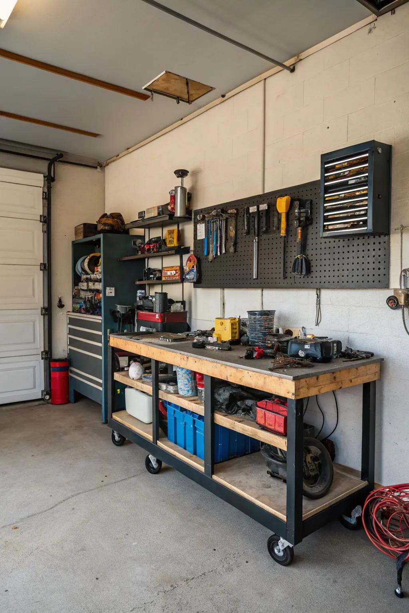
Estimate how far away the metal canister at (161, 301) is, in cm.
335.9
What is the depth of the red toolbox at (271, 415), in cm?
196.7
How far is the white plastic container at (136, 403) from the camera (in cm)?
317.0
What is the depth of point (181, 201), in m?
3.53
